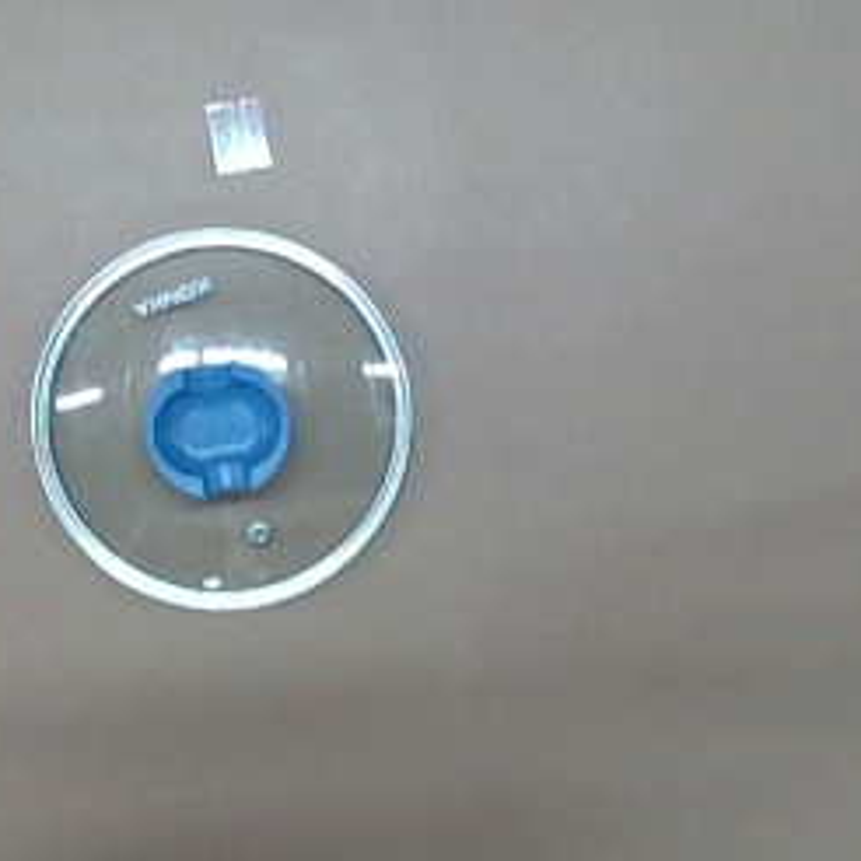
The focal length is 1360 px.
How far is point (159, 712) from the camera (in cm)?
64.2
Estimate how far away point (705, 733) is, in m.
0.634
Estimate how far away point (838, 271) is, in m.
0.607
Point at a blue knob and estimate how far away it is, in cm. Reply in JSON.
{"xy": [218, 425], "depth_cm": 58.3}
